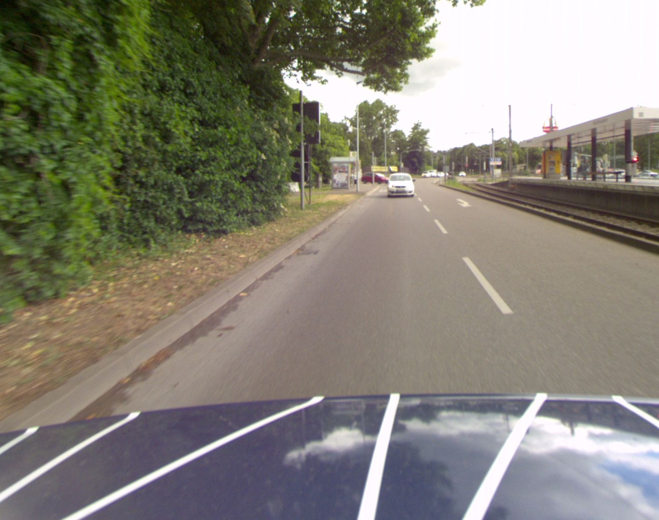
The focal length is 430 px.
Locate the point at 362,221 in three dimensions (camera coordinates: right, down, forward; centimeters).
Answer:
(125, -135, 1493)

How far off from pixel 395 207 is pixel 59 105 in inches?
612

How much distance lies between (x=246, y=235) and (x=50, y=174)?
257 inches

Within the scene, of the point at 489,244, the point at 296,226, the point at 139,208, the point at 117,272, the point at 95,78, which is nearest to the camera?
the point at 95,78

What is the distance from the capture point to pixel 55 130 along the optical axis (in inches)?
170

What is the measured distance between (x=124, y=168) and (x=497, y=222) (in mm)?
9955

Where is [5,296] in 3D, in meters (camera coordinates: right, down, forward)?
(-2.94, 0.27, 4.71)

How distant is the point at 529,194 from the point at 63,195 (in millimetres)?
28637

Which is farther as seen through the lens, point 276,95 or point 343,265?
point 276,95

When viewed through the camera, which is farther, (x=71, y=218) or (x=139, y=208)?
(x=139, y=208)

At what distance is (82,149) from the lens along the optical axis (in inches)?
190

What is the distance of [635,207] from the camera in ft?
46.7

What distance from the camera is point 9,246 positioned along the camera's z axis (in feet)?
14.6

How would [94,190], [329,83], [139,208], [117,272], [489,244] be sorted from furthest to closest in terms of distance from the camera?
[329,83], [489,244], [139,208], [117,272], [94,190]

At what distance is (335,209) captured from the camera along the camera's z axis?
1778 centimetres

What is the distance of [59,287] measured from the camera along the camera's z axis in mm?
4737

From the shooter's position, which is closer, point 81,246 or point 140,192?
point 81,246

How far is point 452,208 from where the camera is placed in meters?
17.9

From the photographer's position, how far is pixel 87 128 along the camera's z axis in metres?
4.65

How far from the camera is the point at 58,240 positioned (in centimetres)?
468

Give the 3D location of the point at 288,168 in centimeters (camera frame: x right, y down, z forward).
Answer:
(-107, -258, 1227)

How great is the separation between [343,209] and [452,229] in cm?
681

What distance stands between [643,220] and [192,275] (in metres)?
13.9
